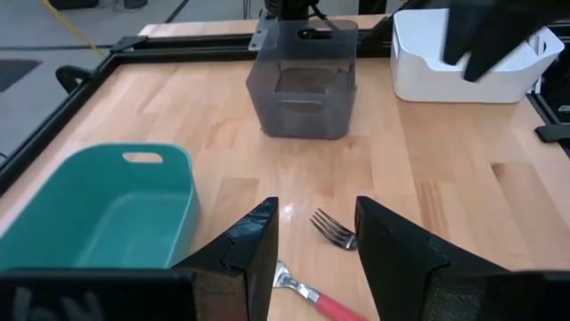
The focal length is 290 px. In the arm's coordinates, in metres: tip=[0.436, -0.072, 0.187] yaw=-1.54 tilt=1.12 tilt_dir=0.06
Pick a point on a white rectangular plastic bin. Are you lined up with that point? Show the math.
White rectangular plastic bin: at (428, 80)
Spot straight below the gripper: below the picture
Gap right in the picture ~ 0.180 m
Gap up in the picture ~ 0.300 m
Picture right, in the arm's axes = (cos(yaw), sin(yaw)) = (cos(-1.54), sin(-1.54)) = (0.031, -1.000)
Picture up, in the arm's axes = (-sin(yaw), cos(yaw)) = (1.000, 0.031)
Move = gap right * picture right + gap up * picture up = 0.180 * (0.031, -1.000) + 0.300 * (1.000, 0.031) = (0.306, -0.171) m
Goal = tip + move = (0.436, -0.072) + (0.306, -0.171) = (0.742, -0.243) m
Distance to move = sqrt(0.306**2 + (-0.171)**2) = 0.351 m
Lined up (within 0.02 m)? 0.351 >= 0.02, so no
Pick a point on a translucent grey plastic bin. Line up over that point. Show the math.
Translucent grey plastic bin: at (301, 86)
Spot straight below the gripper: below the picture
Gap right in the picture ~ 0.004 m
Gap up in the picture ~ 0.372 m
Picture right, in the arm's axes = (cos(yaw), sin(yaw)) = (cos(-1.54), sin(-1.54)) = (0.031, -1.000)
Picture up, in the arm's axes = (-sin(yaw), cos(yaw)) = (1.000, 0.031)
Move = gap right * picture right + gap up * picture up = 0.004 * (0.031, -1.000) + 0.372 * (1.000, 0.031) = (0.372, 0.008) m
Goal = tip + move = (0.436, -0.072) + (0.372, 0.008) = (0.808, -0.064) m
Distance to move = sqrt(0.372**2 + 0.008**2) = 0.372 m
Lined up before the move (within 0.02 m)? 0.372 >= 0.02, so no
